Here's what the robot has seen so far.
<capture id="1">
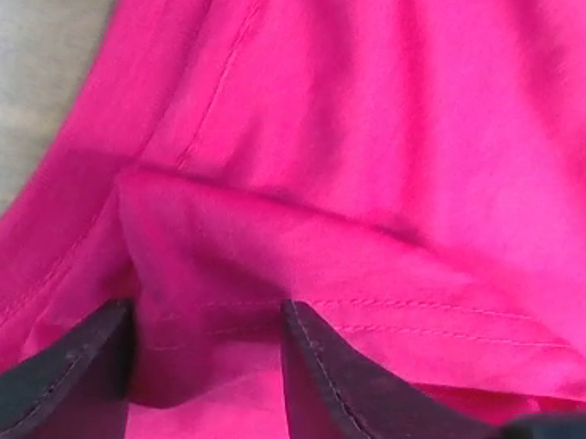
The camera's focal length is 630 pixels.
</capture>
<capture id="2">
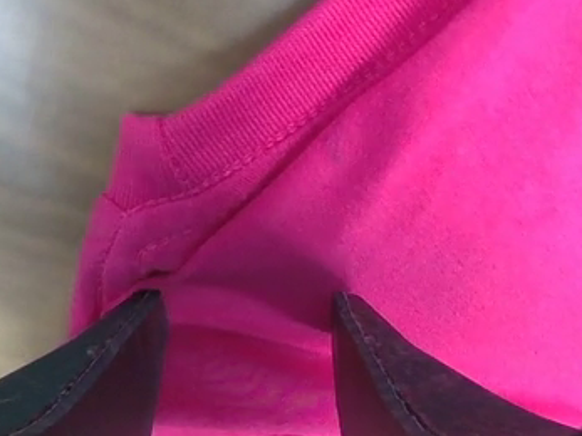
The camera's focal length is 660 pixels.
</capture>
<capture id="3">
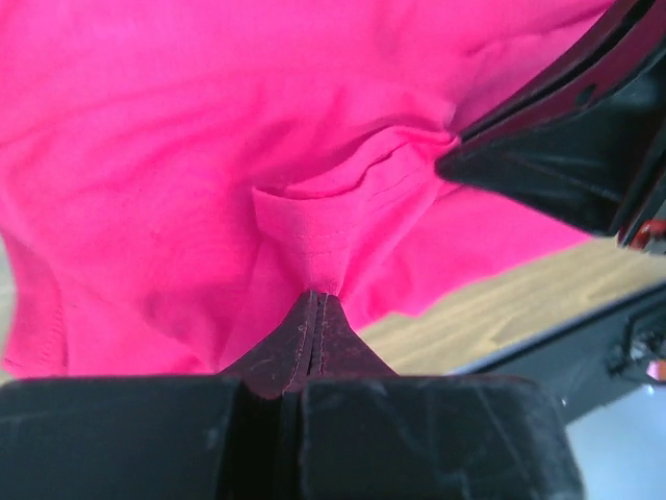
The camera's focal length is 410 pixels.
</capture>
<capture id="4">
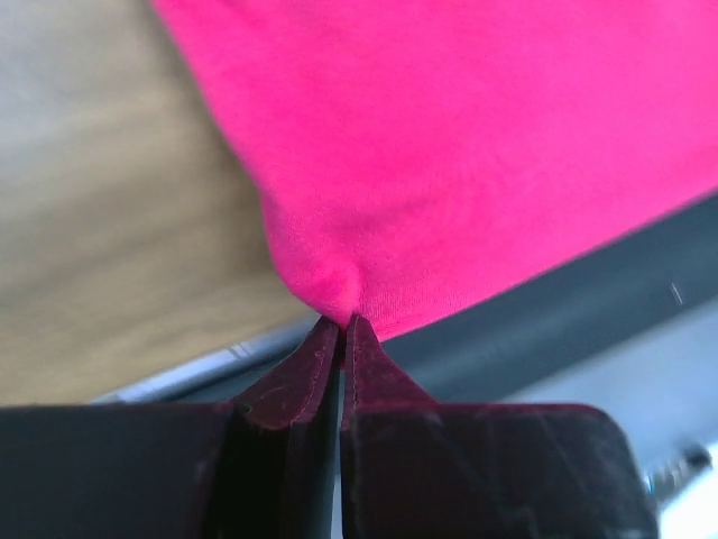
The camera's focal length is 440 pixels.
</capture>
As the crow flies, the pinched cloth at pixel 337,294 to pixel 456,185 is six centimetres.
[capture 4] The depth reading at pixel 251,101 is twelve centimetres.
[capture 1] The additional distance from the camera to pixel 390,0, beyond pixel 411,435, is seven centimetres.
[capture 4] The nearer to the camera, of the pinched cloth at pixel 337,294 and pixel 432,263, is the pinched cloth at pixel 337,294.
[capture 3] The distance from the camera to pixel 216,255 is twenty centimetres.
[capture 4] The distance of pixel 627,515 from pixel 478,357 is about twenty-one centimetres.
